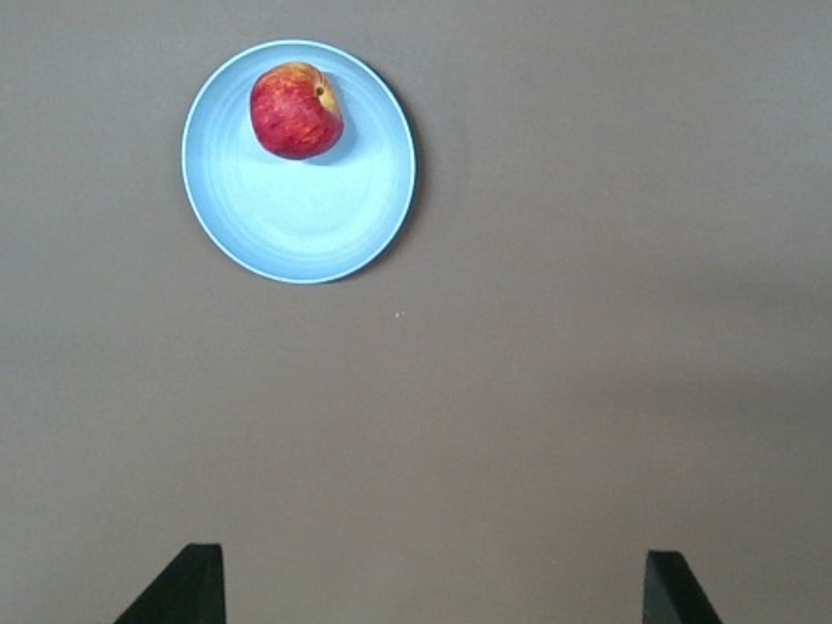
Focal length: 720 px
- the blue plate at column 310, row 221 to the apple at column 295, row 111 straight line (inches): 5.2
- gripper opening for the apple (inches): 2.6
- further back: the blue plate or the apple: blue plate
